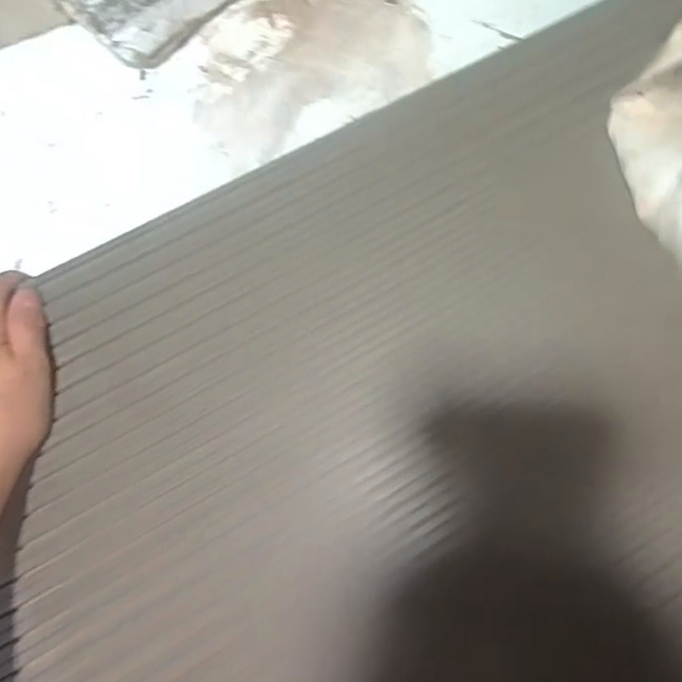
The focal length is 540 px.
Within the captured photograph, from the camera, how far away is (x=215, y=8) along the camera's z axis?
0.51 meters

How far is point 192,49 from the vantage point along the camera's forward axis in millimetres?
512

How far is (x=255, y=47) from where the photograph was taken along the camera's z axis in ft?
1.65

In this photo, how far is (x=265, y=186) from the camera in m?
0.39

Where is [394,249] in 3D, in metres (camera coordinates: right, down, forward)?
(0.039, -0.063, 0.367)

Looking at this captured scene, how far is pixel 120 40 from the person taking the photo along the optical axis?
1.554ft

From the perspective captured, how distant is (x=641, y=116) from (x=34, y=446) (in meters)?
0.45

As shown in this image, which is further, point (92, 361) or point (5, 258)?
point (5, 258)

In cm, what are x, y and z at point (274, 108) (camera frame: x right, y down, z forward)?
(-5.3, -20.5, 48.6)

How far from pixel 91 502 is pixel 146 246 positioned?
16.7 centimetres

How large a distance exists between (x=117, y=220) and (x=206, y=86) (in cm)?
14.2

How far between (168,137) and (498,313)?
328 mm

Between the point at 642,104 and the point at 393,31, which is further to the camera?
the point at 393,31

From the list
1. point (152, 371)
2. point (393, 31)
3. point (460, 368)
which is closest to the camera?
point (460, 368)

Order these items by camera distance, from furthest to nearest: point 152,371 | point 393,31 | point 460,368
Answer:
1. point 393,31
2. point 152,371
3. point 460,368

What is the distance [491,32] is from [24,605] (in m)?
0.55

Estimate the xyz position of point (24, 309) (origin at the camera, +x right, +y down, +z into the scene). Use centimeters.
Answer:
(-19.5, -2.2, 38.8)

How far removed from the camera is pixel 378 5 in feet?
1.62

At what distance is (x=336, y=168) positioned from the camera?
386 millimetres

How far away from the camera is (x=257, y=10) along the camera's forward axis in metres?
0.52

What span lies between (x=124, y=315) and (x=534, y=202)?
0.939 ft

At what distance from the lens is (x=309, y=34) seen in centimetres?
50.0

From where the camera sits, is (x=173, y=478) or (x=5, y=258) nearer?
(x=173, y=478)
